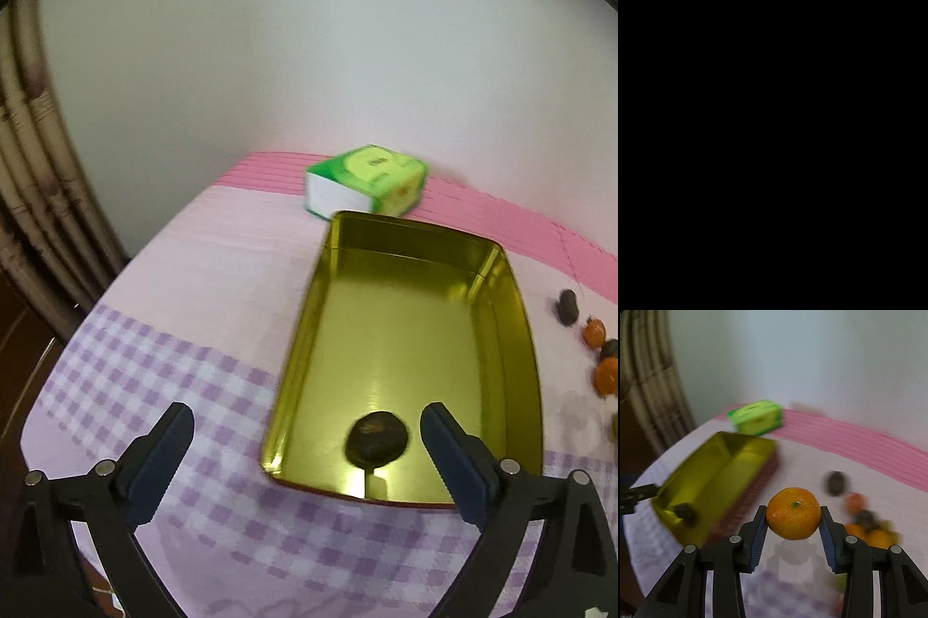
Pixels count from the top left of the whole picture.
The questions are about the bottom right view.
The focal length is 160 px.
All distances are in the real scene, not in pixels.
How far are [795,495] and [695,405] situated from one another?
110.4cm

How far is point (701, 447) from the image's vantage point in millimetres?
324

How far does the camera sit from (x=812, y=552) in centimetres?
17.7

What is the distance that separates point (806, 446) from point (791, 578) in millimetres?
265

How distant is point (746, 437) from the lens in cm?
32.1

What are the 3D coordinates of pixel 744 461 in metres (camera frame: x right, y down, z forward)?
(-0.064, -0.006, 0.333)

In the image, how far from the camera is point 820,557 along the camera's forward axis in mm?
170

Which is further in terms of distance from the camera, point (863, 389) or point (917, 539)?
point (863, 389)

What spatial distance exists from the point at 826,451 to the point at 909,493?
19.6 centimetres

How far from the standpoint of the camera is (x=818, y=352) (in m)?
0.313

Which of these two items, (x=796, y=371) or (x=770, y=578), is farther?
(x=796, y=371)

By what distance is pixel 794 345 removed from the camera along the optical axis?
1.110 ft

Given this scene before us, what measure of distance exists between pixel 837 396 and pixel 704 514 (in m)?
0.415

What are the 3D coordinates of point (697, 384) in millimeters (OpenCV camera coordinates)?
(-476, -479, 771)

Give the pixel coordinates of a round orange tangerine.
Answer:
(793,517)

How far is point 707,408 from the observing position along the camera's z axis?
33.74 inches

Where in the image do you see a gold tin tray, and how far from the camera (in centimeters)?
[731,460], 34.2 centimeters

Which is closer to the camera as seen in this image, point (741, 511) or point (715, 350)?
point (741, 511)

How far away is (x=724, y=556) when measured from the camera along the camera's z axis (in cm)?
6.3
